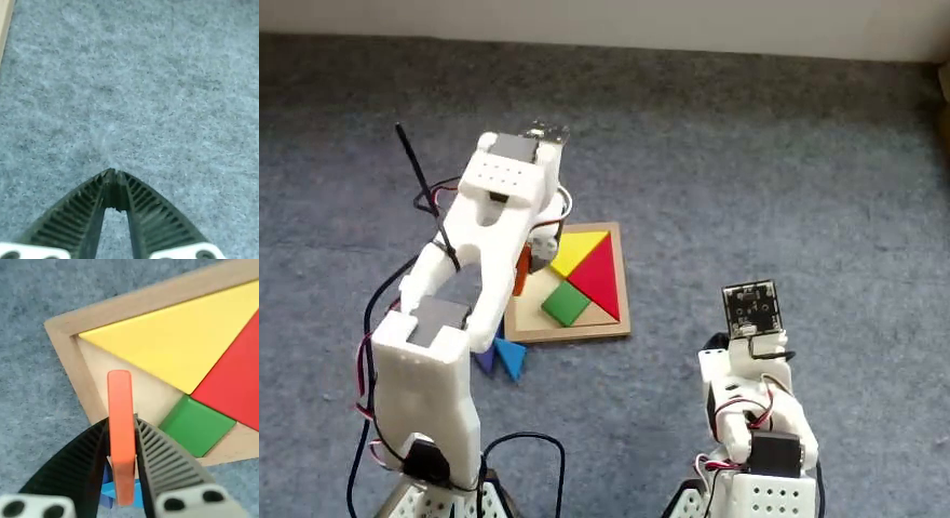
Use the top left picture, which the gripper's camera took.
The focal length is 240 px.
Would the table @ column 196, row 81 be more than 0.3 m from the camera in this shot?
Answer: No.
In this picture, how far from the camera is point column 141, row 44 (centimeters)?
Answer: 18.8 cm.
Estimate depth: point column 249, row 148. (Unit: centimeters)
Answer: 17.2 cm.
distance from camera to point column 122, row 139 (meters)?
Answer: 0.161 m.
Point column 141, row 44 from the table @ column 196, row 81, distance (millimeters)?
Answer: 51 mm.
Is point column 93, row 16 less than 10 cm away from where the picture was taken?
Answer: No.
